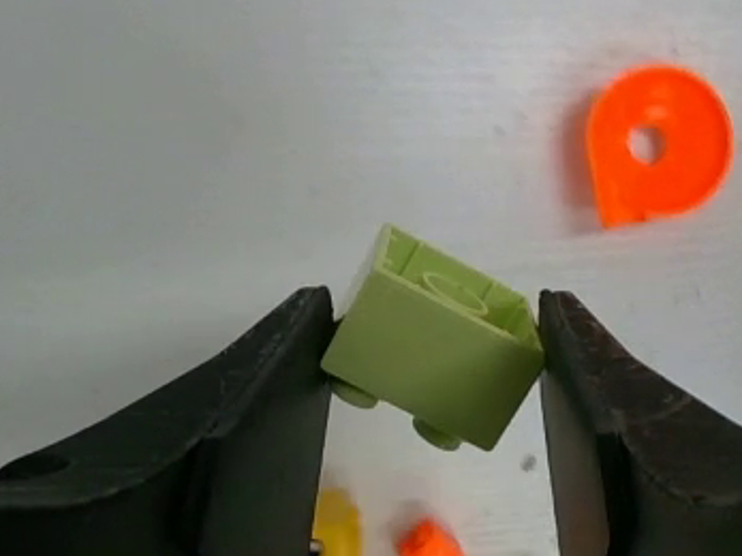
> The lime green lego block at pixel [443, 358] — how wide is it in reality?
About 3.2 cm, judging by the image.
